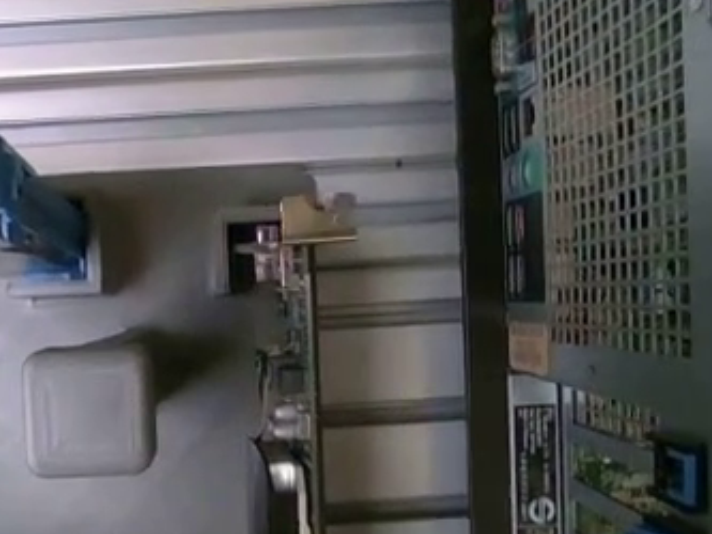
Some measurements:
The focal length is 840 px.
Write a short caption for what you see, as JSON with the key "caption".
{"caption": "A circuit board card beside an open computer case on a slatted metal surface"}
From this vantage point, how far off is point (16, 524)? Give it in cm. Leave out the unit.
30.5
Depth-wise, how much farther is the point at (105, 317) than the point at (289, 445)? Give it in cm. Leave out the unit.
6.0
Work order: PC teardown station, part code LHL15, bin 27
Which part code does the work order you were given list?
LHL15
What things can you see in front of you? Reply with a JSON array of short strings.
["computer case", "circuit board card", "slatted metal surface", "rounded gray block", "blue part"]
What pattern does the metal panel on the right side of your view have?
a grid of small holes
